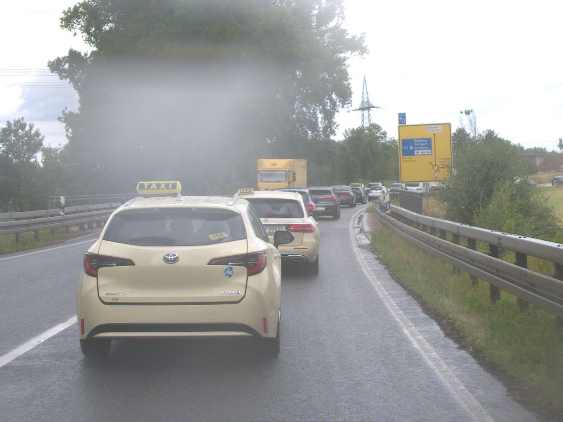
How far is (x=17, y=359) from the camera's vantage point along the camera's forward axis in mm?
10762

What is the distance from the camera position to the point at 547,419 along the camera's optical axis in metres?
7.91

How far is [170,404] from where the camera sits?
8590 millimetres

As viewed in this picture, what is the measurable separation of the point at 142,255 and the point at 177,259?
1.02ft

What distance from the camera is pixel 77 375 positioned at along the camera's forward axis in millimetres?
9878

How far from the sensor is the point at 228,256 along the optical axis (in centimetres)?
979

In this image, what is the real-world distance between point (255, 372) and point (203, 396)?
1.05 meters

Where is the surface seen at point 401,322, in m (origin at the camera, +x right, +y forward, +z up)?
(1.37, 13.80, -1.27)

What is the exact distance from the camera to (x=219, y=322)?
967 centimetres

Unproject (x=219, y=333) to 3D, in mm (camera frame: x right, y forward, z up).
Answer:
(-506, 9766, -985)

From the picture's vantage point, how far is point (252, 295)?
32.1 ft

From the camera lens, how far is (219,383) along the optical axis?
9.47 metres

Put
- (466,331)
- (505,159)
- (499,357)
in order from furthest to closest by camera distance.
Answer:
(505,159) > (466,331) > (499,357)

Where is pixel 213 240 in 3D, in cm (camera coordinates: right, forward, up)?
(-56, 989, -24)

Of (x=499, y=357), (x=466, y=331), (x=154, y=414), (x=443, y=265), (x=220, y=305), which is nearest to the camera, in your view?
(x=154, y=414)

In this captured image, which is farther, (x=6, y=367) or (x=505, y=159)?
(x=505, y=159)

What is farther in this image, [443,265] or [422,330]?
[443,265]

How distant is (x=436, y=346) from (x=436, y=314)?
2.84m

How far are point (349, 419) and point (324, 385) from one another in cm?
137

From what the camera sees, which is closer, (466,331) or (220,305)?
(220,305)

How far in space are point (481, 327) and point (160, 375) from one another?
13.5ft

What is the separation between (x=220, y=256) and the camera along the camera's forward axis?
9.78 meters

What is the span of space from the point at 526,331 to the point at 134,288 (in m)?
4.02
